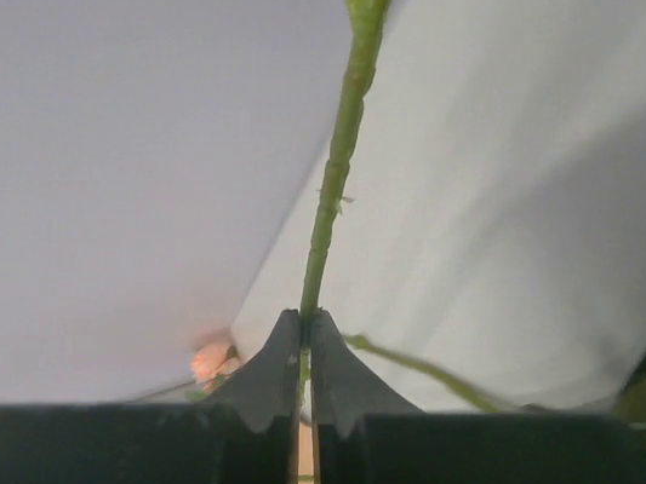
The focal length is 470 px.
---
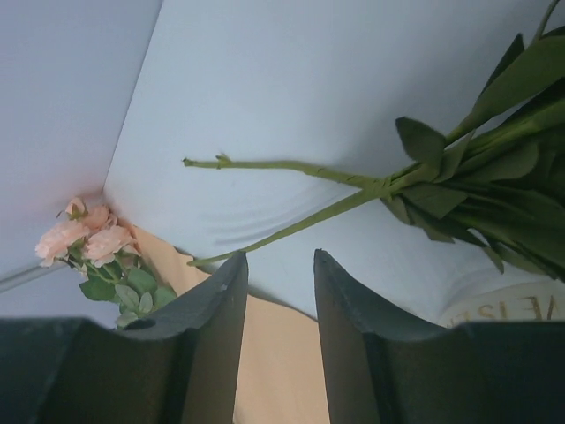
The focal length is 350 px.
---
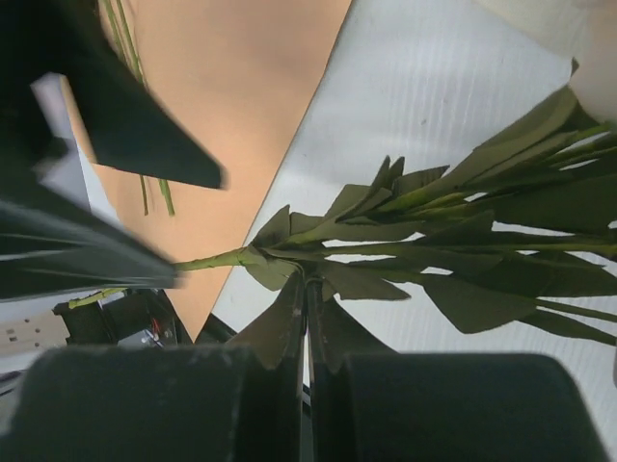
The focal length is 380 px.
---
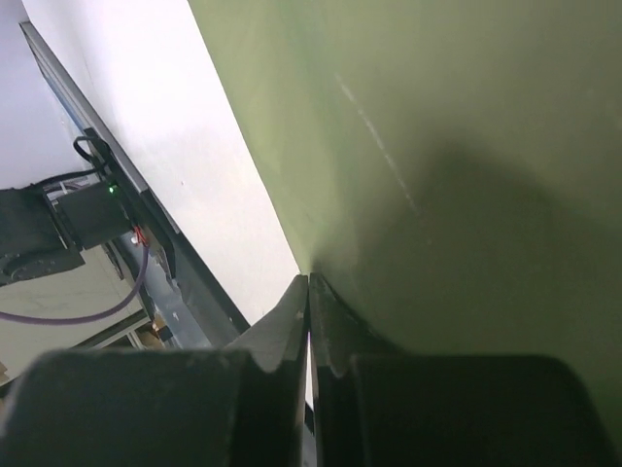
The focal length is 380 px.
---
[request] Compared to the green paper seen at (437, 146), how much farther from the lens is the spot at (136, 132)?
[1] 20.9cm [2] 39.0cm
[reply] 1
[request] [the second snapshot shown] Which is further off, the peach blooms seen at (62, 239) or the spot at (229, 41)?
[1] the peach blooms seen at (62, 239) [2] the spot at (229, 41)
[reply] 1
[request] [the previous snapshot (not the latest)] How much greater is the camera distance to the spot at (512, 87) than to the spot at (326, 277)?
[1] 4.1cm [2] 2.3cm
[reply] 1
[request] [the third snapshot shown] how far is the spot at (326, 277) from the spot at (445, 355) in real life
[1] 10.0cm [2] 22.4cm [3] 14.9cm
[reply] 1
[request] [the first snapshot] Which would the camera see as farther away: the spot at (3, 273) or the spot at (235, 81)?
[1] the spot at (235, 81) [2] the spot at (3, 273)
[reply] 2
